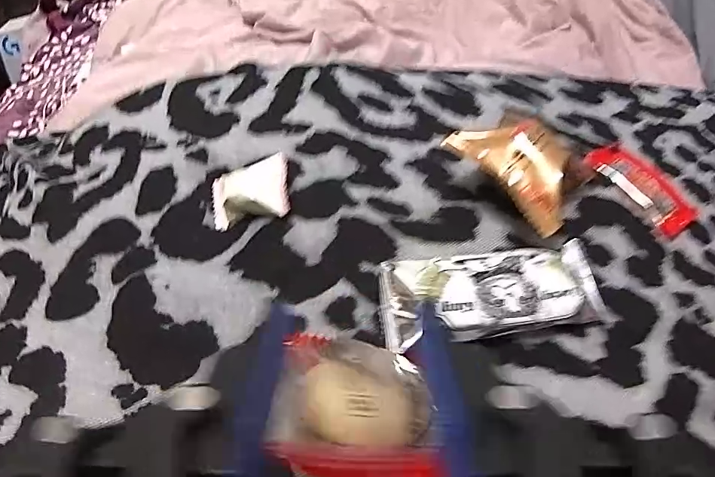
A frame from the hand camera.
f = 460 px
far object the round pastry vs the pink duvet:
pink duvet
the small white packet at <254, 192>_width (cm):
2.5
closer: the red packet at <642, 192> or the leopard-print blanket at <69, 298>:
leopard-print blanket
camera depth of the gold-brown packet at <521, 169> (cm):
20.2
the pink duvet at <469, 11>–the small white packet at <254, 192> distance (cm):
65.7
farther item, the small white packet at <254, 192> vs the silver packet at <499, 298>:
small white packet
